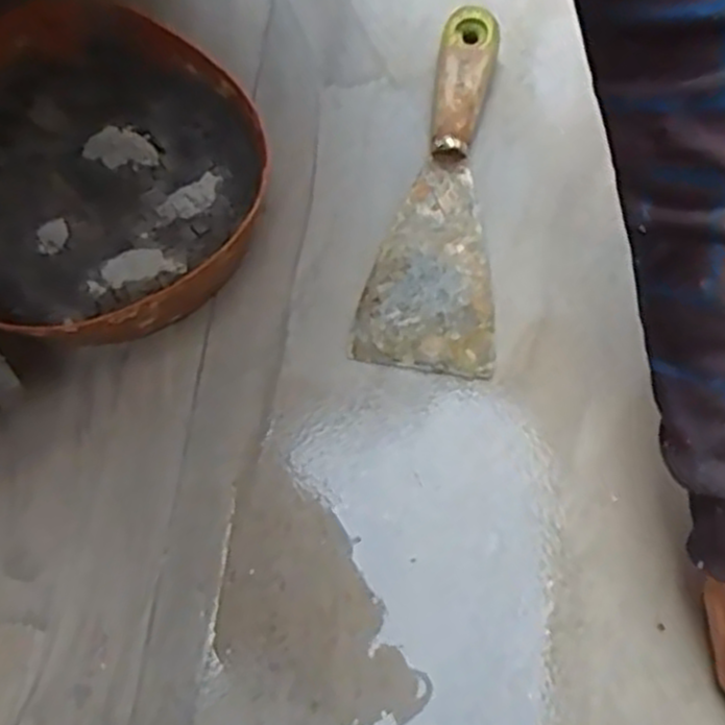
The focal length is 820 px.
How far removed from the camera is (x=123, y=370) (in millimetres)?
402

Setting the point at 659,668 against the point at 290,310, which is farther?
the point at 290,310

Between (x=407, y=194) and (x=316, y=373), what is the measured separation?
0.350ft

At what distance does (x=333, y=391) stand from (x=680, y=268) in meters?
0.177

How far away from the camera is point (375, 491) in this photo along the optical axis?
375 mm

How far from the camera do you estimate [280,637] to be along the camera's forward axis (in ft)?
1.160

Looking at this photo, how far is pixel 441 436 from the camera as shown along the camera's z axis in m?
0.384

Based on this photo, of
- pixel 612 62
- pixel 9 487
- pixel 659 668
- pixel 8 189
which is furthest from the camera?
pixel 8 189

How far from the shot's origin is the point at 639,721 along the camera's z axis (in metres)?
0.338

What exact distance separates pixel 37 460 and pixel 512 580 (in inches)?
8.92

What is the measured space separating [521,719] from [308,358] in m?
0.187

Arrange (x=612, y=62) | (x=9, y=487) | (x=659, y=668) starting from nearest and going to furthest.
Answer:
(x=612, y=62) → (x=659, y=668) → (x=9, y=487)

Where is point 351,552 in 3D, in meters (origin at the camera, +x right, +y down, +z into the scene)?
(-0.005, 0.085, 0.365)

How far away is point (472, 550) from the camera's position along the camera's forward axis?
1.195ft

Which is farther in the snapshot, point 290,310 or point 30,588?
point 290,310

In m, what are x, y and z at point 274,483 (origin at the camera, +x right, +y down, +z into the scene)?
(-0.040, 0.056, 0.378)

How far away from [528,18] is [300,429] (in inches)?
10.87

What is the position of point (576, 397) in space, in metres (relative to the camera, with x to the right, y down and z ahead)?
(0.102, 0.017, 0.387)

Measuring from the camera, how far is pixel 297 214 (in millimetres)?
429

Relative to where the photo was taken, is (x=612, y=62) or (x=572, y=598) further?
(x=572, y=598)

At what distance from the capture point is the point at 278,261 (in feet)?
1.378

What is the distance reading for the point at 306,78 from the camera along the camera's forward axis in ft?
1.515

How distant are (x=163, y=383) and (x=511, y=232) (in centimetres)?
19.2
